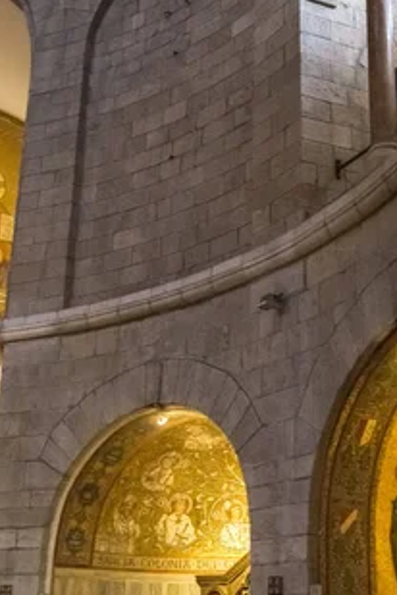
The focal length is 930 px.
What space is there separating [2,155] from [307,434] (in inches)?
600

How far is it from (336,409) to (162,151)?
4.82 metres

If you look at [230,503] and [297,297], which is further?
[230,503]

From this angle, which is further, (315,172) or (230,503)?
(230,503)

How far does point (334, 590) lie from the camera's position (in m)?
7.64

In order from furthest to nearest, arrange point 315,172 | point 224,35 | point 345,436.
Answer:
1. point 224,35
2. point 315,172
3. point 345,436

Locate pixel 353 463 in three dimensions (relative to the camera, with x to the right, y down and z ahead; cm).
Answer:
(133, 142, 790)

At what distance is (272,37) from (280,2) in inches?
15.7

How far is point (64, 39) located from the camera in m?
13.0

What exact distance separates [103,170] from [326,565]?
6.22 metres

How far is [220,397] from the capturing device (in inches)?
365

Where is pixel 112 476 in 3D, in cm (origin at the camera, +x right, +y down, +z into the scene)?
(-97, 205, 1076)

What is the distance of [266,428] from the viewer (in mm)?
8624

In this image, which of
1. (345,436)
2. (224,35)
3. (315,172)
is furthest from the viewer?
(224,35)

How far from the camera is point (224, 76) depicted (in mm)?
10983

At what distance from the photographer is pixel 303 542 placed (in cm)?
781

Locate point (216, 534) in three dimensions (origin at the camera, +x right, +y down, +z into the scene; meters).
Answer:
(0.23, 2.90, 11.41)

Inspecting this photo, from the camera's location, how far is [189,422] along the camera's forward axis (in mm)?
10426

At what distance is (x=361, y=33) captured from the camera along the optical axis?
10.2 metres

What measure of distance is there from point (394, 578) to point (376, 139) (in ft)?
12.9

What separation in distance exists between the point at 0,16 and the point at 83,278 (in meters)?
7.69

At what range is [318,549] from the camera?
775cm

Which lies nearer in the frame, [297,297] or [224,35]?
[297,297]
